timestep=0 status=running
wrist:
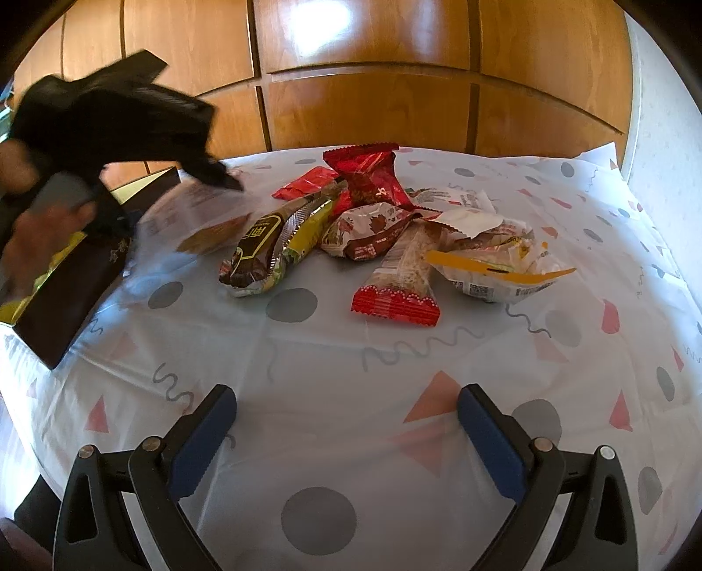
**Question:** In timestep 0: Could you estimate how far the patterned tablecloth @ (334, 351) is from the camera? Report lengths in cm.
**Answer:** 12.7 centimetres

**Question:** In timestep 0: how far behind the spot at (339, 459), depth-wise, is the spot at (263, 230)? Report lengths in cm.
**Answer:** 6.2 centimetres

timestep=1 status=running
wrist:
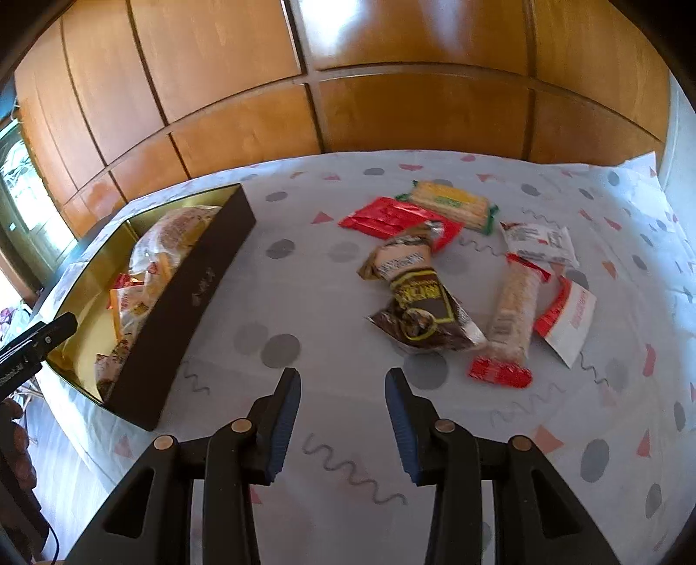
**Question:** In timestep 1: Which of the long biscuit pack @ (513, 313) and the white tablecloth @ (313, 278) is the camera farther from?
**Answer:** The white tablecloth

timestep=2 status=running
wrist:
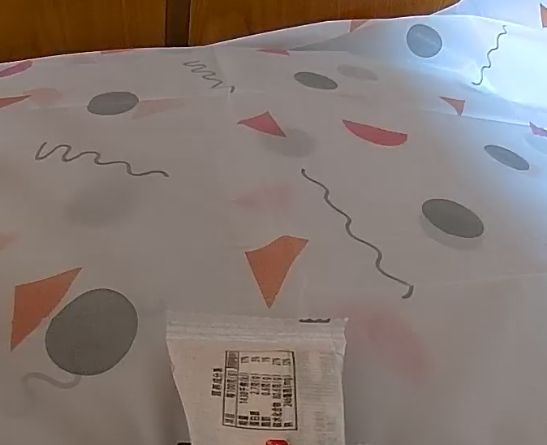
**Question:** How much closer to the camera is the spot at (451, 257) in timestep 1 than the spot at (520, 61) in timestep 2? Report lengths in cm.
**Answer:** 17.0 centimetres

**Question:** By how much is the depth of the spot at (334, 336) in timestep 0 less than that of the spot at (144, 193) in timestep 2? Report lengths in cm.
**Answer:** 6.8 centimetres

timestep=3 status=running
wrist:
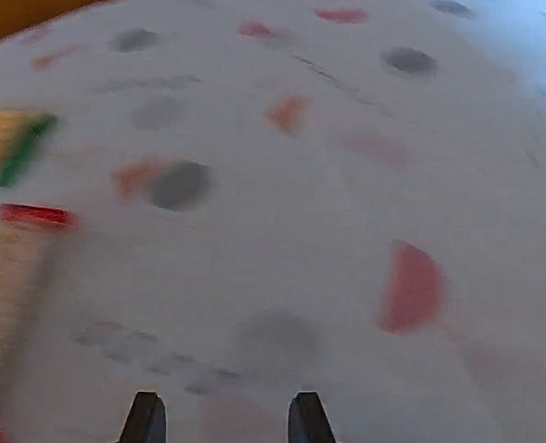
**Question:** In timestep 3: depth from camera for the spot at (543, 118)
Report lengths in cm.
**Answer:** 24.0 centimetres

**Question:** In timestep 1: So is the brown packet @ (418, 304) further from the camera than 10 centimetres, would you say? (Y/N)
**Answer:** Y

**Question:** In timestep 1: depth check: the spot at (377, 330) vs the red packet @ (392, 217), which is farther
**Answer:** The red packet @ (392, 217)

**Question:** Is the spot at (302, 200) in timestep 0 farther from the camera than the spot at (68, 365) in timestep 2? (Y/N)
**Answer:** Y

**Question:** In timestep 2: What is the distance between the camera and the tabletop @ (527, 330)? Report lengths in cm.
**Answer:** 16.3 centimetres

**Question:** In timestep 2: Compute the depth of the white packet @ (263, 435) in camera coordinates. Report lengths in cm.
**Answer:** 11.5 centimetres

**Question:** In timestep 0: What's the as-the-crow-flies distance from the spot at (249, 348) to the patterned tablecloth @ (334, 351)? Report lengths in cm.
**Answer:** 4.3 centimetres

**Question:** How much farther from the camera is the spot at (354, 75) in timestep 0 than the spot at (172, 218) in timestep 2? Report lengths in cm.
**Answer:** 14.4 centimetres

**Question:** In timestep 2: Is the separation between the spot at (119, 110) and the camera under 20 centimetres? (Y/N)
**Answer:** N

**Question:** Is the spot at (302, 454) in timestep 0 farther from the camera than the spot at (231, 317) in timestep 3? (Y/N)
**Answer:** N

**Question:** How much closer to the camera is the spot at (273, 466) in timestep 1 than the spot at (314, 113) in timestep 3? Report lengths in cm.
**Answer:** 18.7 centimetres

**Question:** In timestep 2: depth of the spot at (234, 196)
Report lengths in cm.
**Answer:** 20.6 centimetres

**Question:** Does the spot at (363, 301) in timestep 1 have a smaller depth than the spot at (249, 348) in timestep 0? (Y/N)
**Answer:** N

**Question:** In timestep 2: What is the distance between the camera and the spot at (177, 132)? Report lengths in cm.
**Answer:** 25.0 centimetres

